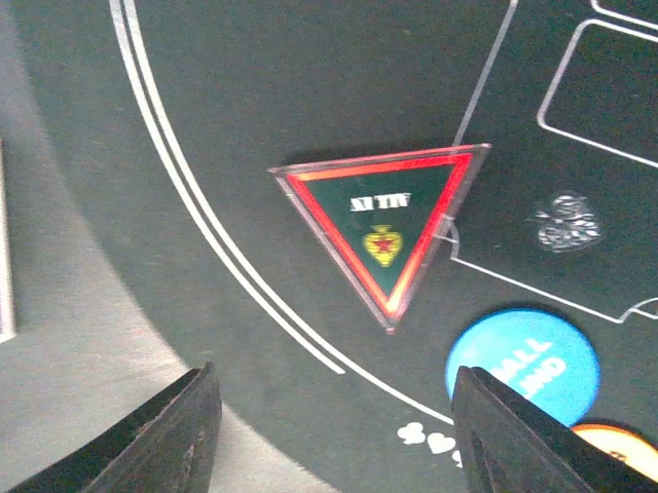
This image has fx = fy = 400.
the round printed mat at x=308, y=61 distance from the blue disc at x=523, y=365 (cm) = 12.7
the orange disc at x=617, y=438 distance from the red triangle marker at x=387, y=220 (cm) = 10.9
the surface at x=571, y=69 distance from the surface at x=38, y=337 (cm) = 23.4
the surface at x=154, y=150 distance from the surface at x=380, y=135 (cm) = 8.5
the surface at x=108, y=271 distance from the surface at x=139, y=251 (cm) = 1.9
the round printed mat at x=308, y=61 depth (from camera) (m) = 0.135
